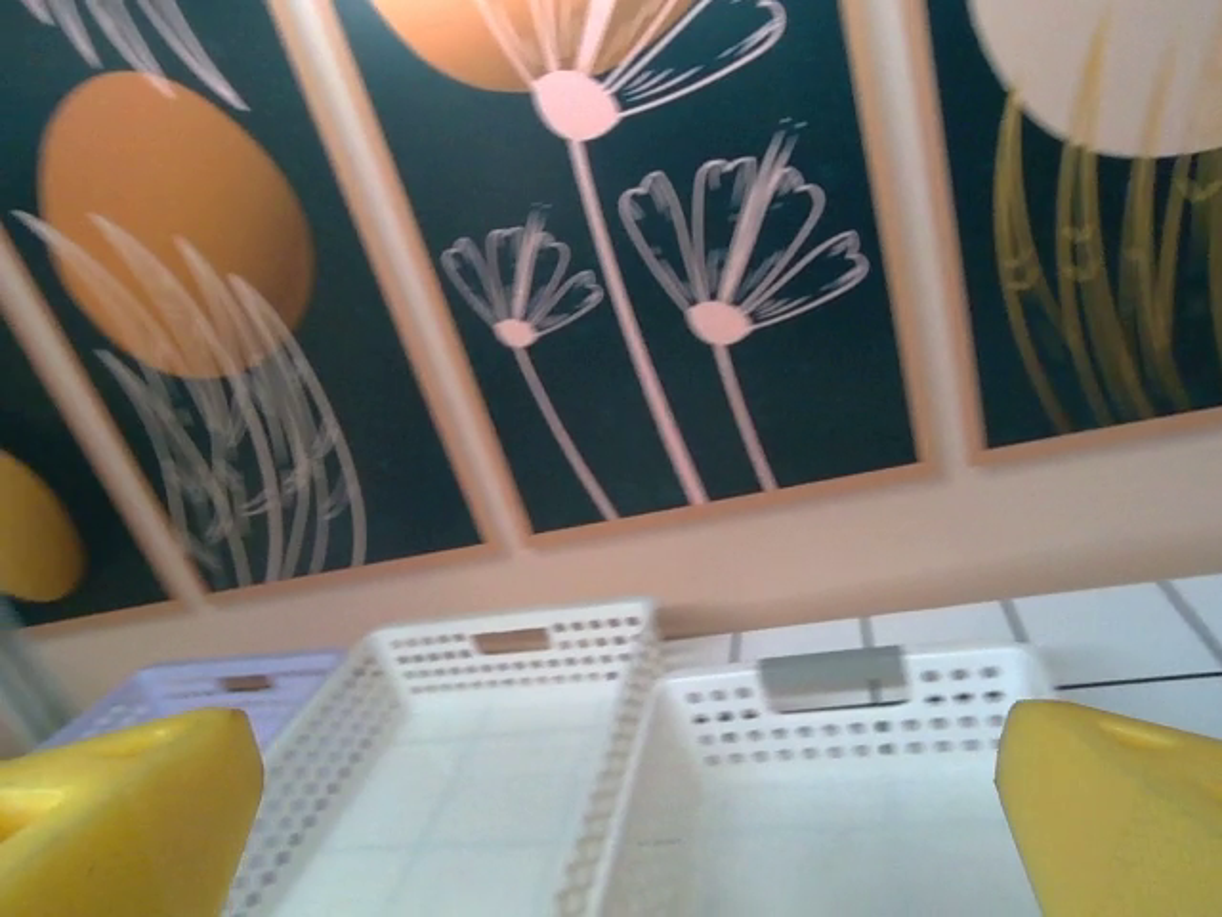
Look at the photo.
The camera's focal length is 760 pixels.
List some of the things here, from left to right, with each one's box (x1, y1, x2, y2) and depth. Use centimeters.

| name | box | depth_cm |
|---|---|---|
| framed flower picture | [0, 0, 485, 590] | 56.7 |
| framed flower picture | [0, 323, 166, 625] | 74.4 |
| purple plastic basket | [42, 651, 346, 753] | 64.0 |
| white plastic basket | [225, 602, 661, 917] | 55.2 |
| framed flower picture | [279, 0, 926, 537] | 51.2 |
| white plastic basket | [592, 648, 1050, 917] | 44.4 |
| framed flower picture | [911, 0, 1222, 458] | 44.0 |

